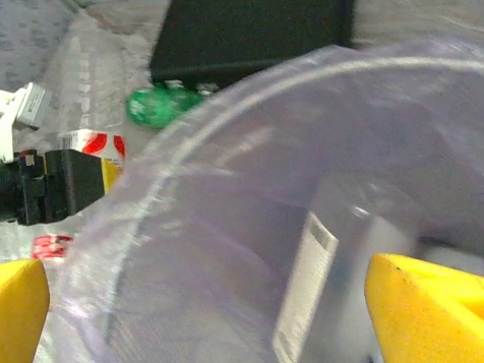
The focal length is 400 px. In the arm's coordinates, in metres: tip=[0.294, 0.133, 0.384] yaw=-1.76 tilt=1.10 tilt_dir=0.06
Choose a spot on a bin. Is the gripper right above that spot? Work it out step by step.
Bin: at (406, 134)
Where the gripper would land: (375, 357)
Gap right in the picture ≈ 0.061 m
Gap up in the picture ≈ 0.087 m
Picture right, in the arm's axes = (cos(yaw), sin(yaw)) = (cos(-1.76), sin(-1.76)) = (-0.188, -0.982)
Picture up, in the arm's axes = (-sin(yaw), cos(yaw)) = (0.982, -0.188)
Move = gap right × picture right + gap up × picture up = 0.061 × (-0.188, -0.982) + 0.087 × (0.982, -0.188) = (0.074, -0.076) m
Goal = tip + move = (0.294, 0.133) + (0.074, -0.076) = (0.368, 0.057) m
Length of the move = √(0.074² + (-0.076)²) = 0.106 m
Lined up (within 0.02 m)? 0.106 ≥ 0.02, so no
